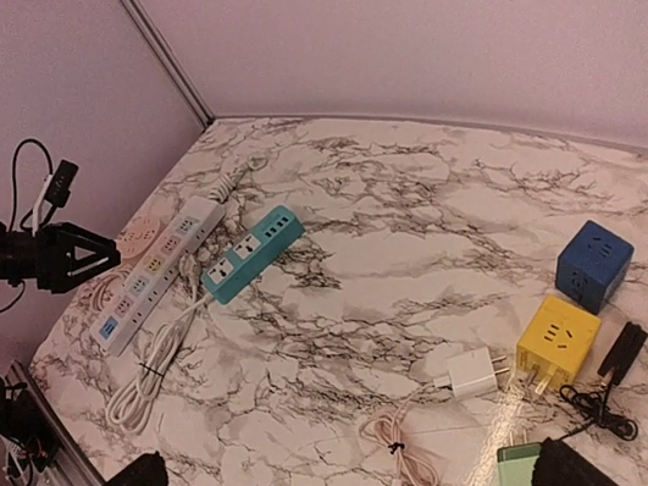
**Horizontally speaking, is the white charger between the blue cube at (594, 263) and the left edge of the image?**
Yes

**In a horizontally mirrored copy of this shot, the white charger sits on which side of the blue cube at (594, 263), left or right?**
Right

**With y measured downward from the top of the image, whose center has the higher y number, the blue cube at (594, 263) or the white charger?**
The white charger

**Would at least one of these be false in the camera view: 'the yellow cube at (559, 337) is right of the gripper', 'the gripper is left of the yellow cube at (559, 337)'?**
No

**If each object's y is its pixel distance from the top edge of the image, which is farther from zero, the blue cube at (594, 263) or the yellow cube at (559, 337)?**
The yellow cube

